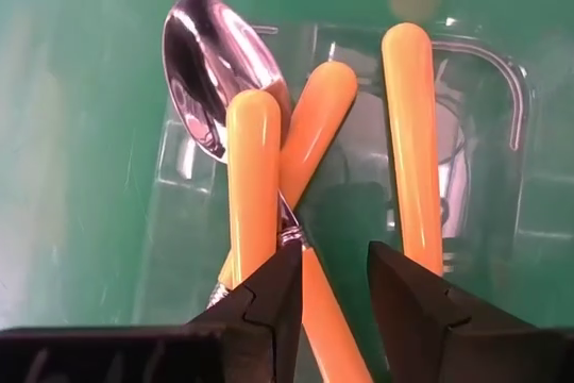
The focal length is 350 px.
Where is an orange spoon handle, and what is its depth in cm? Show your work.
Position in the image: (406, 44)
Edge pixels: (393, 150), (434, 148)
Size in pixels = √((434 − 393)² + (150 − 148)²) = 41 px
True size ≈ 1.4 cm
Depth = focal length × true size ÷ size in pixels = 350 × 1.4 ÷ 41 = 12.0 cm
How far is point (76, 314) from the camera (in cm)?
15.2
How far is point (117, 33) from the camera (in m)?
0.156
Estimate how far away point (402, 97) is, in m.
0.123
